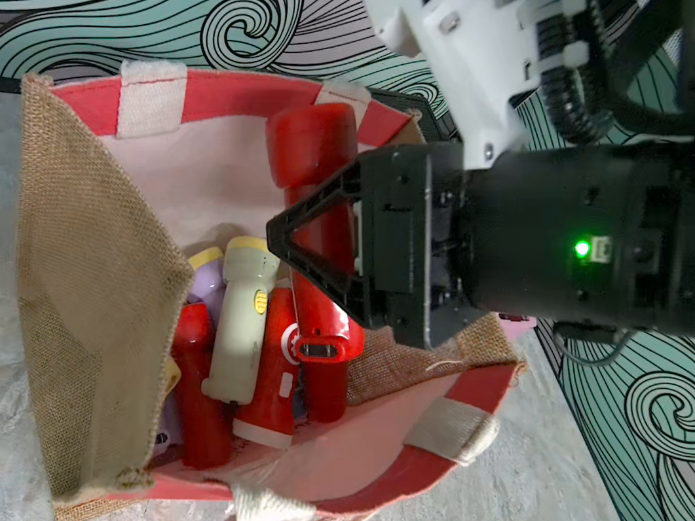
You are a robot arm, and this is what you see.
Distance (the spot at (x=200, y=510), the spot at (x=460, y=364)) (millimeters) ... 240
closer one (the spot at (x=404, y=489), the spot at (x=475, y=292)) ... spot at (x=475, y=292)
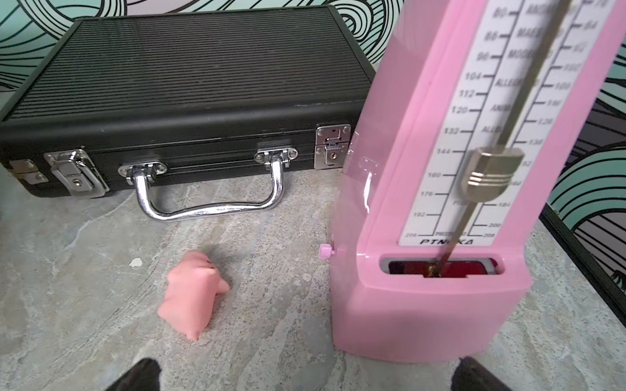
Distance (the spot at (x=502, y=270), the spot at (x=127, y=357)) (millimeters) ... 209
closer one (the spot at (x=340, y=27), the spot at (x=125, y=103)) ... spot at (x=125, y=103)
